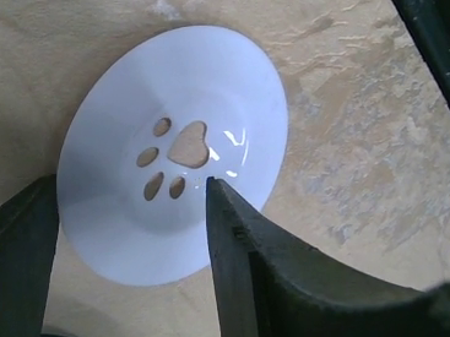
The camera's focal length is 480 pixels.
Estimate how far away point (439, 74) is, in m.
0.212
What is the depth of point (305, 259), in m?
0.084
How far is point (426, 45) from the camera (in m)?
0.201
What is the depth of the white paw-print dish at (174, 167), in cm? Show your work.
Physical size: about 9.2 cm
Edge pixels: (75, 251), (266, 55)
Size in the image = sqrt((266 - 75)^2 + (251 - 55)^2) = 274 px
Distance = focal length * physical size / size in the image = 480 * 9.2 / 274 = 16.1 cm
